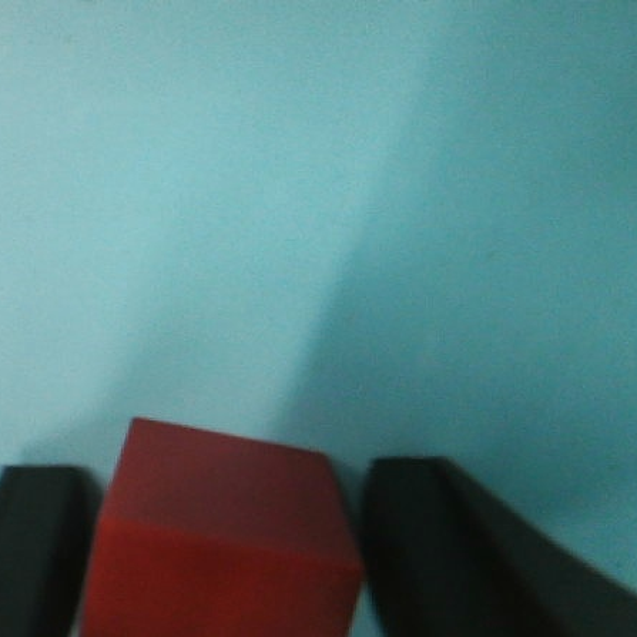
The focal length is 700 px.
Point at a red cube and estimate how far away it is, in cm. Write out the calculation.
Pixel: (225, 573)
Edges: (93, 548), (357, 594)
Span in pixels = sqrt((357 - 93)^2 + (594 - 548)^2) = 268 px
True span: about 3.5 cm
Distance = focal length * true span / span in pixels = 700 * 3.5 / 268 = 9.1 cm
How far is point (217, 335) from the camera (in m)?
0.118
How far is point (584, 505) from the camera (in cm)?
12.2
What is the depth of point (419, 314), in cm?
11.6
